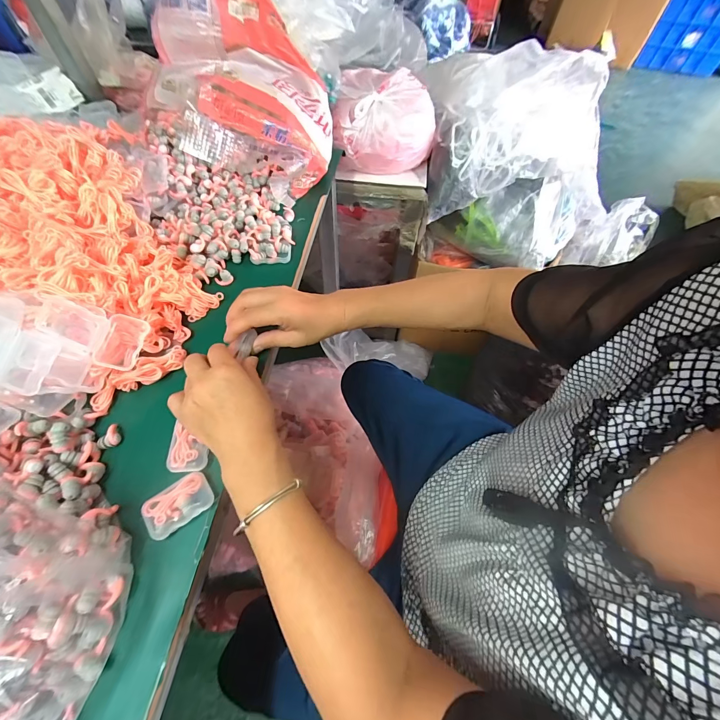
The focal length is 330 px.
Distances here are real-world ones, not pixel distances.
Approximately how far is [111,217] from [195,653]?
947 millimetres

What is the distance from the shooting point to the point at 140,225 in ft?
1.437

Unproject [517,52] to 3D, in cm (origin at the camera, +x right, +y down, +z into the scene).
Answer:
(31.1, -61.1, 64.1)

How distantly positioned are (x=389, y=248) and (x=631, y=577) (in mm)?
1393

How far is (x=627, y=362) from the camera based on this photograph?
0.255 m

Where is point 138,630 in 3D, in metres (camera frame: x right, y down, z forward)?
(-0.173, 0.210, 0.262)

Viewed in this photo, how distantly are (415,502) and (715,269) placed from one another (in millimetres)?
345

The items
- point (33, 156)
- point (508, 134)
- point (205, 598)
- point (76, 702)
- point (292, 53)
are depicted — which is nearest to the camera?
point (76, 702)

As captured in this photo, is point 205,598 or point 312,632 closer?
point 312,632

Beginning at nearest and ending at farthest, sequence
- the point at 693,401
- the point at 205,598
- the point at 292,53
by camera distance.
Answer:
the point at 693,401 → the point at 292,53 → the point at 205,598

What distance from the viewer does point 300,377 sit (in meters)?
0.836

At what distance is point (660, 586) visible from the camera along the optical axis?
0.502ft

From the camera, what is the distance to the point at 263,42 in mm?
486

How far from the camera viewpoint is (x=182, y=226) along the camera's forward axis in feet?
1.472

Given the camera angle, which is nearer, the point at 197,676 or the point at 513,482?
the point at 513,482

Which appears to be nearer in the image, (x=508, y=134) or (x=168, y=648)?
(x=168, y=648)

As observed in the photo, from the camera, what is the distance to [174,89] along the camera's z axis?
1.539ft

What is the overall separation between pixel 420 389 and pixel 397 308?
213mm

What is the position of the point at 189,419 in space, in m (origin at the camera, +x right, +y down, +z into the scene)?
(-0.149, 0.051, 0.287)

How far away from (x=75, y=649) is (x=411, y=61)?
1.116m

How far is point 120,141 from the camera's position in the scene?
482mm

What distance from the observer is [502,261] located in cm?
82.6

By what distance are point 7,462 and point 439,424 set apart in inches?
18.64
